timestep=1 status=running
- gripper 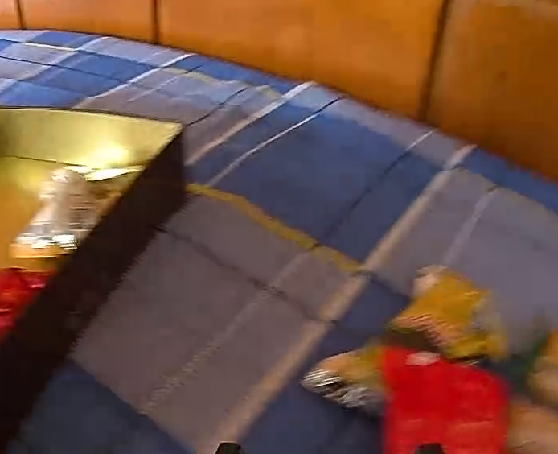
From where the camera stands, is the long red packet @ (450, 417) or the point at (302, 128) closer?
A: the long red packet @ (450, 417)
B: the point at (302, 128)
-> A
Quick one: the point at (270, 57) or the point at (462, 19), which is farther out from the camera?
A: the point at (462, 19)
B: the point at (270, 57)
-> B
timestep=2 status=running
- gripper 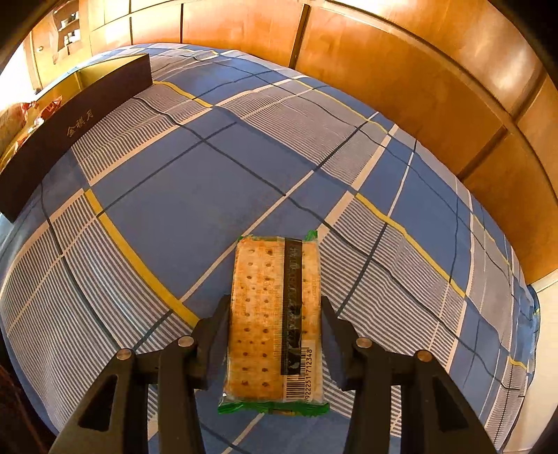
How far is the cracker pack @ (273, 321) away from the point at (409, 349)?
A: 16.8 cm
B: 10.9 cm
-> B
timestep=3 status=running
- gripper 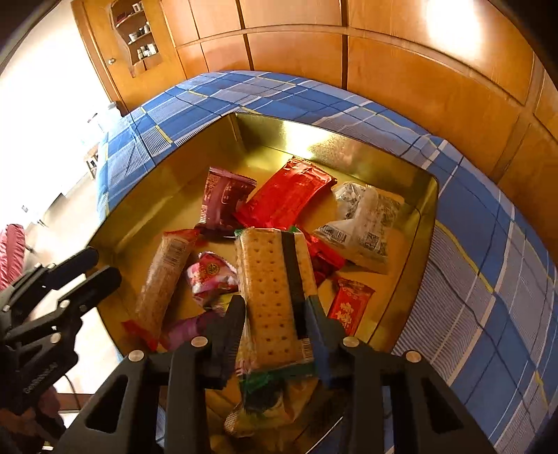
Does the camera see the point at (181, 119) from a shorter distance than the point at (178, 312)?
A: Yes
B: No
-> B
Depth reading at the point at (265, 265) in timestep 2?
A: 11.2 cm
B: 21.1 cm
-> A
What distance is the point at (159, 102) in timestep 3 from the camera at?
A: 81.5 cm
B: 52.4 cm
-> B
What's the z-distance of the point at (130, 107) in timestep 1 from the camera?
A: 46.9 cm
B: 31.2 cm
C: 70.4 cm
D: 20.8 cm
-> A
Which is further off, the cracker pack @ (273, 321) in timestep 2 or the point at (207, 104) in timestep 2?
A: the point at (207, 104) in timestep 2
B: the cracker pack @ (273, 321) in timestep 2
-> A
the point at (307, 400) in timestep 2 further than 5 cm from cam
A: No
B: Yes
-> B
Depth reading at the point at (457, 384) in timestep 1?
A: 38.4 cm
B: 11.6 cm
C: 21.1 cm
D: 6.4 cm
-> C
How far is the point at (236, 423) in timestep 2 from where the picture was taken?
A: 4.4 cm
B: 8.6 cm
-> B
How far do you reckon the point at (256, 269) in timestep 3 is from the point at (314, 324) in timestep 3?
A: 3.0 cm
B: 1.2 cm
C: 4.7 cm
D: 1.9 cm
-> C
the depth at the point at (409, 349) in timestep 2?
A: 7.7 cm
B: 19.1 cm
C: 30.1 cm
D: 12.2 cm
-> D
